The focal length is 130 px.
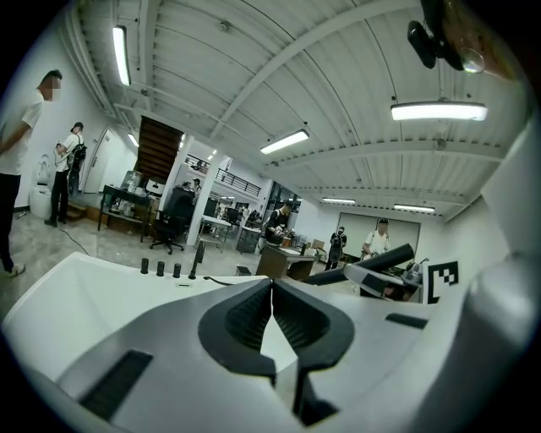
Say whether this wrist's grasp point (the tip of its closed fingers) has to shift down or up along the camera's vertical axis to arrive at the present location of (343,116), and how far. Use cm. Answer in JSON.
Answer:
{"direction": "up", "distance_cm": 158.8}

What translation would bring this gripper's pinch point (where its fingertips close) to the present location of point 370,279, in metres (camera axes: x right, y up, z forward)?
(0.150, -0.046, 0.048)

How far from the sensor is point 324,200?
4.811 meters

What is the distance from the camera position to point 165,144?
2875 mm

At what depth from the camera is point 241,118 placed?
2.236 m

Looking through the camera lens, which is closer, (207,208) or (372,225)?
(207,208)

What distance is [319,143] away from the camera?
2.360m

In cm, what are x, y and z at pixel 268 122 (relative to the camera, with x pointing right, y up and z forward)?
(-2.4, 184.1, 218.8)

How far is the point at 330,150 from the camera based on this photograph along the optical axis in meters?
2.425

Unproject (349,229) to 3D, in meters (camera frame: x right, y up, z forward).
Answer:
(3.399, -0.584, 4.932)

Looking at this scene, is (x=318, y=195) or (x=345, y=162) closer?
(x=345, y=162)

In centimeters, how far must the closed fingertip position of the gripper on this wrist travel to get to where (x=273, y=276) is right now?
175.3

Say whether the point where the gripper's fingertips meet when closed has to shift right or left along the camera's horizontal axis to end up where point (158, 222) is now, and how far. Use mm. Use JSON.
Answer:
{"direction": "left", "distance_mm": 2463}

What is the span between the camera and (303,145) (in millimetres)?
2618

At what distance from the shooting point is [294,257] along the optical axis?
1700mm

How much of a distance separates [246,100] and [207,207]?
2.884 m

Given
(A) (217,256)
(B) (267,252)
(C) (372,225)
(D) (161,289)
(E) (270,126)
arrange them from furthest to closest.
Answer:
(C) (372,225) > (A) (217,256) > (E) (270,126) > (B) (267,252) > (D) (161,289)

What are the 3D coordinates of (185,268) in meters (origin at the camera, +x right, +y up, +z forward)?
(-1.404, -0.881, 1.832)

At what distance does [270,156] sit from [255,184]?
2.689 metres

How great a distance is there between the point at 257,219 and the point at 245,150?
127.57 inches

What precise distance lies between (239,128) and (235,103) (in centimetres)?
92.1

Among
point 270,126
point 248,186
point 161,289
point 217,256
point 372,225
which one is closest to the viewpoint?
point 161,289

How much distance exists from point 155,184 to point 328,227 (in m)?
6.289

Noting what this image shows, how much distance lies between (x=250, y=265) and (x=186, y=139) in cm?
378.5

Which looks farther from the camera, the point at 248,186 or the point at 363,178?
the point at 248,186

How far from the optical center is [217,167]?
10.431 ft

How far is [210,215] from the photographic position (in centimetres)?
366.5
